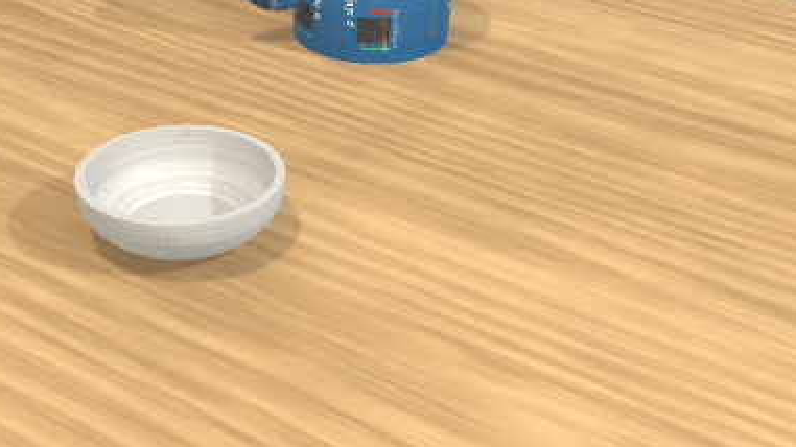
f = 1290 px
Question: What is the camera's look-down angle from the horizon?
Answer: 31°

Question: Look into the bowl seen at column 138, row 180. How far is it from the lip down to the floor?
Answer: 1.0 inches

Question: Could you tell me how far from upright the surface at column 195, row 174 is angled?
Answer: 44°

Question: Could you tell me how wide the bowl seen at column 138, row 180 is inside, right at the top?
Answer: 3.1 inches

